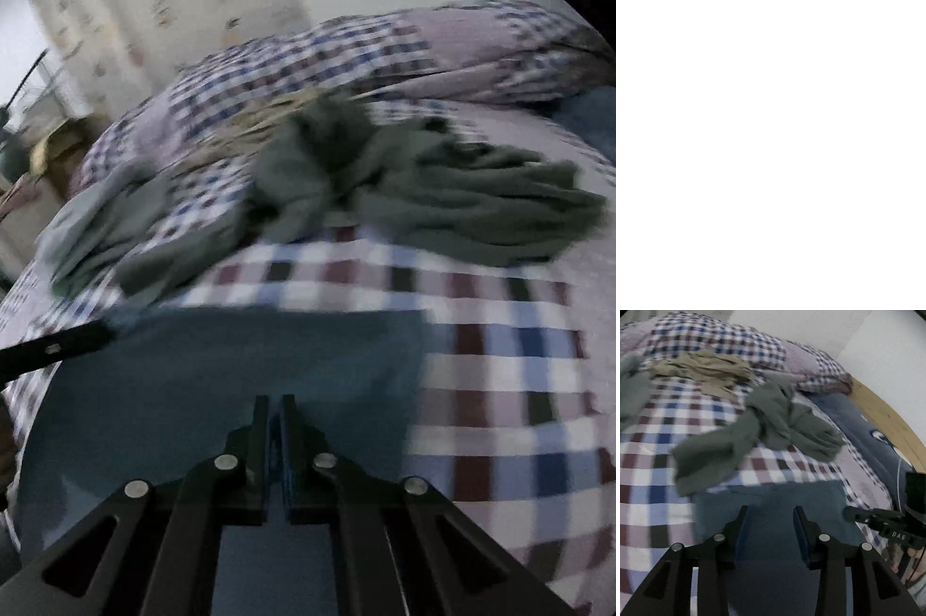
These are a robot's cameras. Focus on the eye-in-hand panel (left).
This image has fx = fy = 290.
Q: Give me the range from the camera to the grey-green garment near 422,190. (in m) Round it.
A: roughly 0.20m
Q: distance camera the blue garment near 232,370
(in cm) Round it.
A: roughly 16cm
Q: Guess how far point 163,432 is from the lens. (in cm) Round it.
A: roughly 15cm
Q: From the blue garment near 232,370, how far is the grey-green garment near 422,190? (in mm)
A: roughly 184mm
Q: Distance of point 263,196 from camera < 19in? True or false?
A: true
